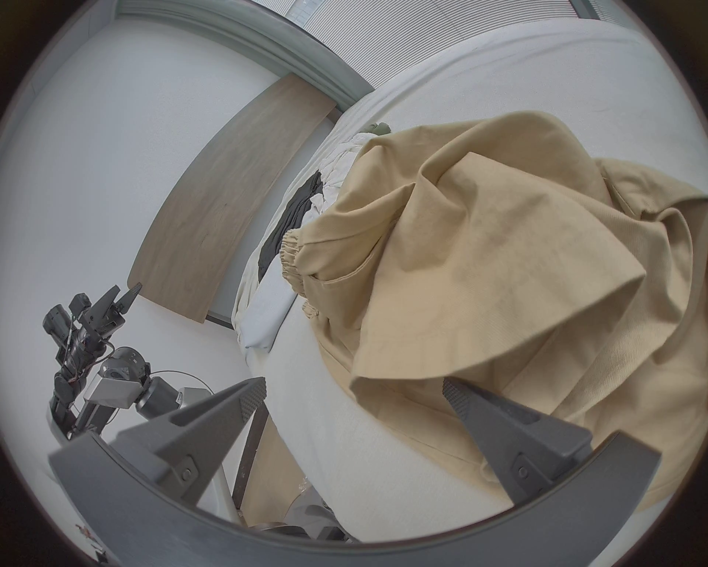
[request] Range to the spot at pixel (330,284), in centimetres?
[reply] 13.5
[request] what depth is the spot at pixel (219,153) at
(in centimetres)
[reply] 66.5
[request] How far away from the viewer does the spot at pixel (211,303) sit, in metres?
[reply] 0.749
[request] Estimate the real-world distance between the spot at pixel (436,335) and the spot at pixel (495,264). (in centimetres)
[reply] 3.9
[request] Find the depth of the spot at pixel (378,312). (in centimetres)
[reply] 10.8
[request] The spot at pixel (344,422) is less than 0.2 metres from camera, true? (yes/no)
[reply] Yes
